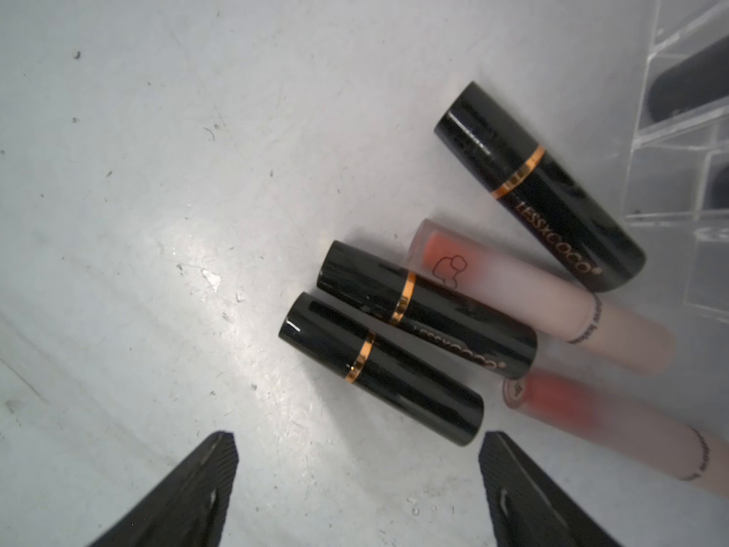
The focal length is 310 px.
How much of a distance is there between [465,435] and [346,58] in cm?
13.7

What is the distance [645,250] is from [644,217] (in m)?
0.01

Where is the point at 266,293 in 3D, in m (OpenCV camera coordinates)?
(-0.041, 0.008, 0.127)

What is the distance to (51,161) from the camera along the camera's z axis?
0.12m

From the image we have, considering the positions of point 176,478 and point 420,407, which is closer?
point 176,478

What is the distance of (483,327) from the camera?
0.11m

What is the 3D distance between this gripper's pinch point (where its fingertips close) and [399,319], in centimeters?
4.0

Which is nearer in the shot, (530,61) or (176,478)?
(176,478)

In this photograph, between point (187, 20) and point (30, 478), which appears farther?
point (30, 478)

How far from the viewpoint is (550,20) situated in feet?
0.36

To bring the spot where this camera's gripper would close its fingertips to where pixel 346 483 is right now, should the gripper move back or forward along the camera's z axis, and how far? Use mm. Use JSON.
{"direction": "forward", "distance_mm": 39}

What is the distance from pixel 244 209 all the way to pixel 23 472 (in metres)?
0.16

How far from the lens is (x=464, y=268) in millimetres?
105

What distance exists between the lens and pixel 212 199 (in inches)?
4.87

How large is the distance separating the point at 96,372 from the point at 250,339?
74mm

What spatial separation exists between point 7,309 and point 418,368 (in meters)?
0.18

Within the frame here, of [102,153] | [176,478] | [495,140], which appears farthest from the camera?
[102,153]

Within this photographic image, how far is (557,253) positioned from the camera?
0.11 m

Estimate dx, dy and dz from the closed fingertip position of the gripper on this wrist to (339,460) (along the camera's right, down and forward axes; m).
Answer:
(-0.010, 0.025, 0.038)

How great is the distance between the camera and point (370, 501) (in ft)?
0.44

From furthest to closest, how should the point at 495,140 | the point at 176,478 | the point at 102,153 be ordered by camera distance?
the point at 102,153 → the point at 495,140 → the point at 176,478

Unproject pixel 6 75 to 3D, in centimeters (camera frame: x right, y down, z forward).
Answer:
(-14.7, -7.6, 12.2)

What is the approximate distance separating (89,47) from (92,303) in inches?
3.85

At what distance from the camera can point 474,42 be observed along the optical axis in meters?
0.11

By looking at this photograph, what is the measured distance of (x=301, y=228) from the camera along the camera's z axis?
0.404 ft

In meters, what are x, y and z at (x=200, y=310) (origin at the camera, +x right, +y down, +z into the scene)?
(-0.070, 0.015, 0.129)

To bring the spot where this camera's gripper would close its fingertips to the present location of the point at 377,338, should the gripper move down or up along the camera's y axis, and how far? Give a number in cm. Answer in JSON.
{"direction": "up", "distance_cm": 2.8}
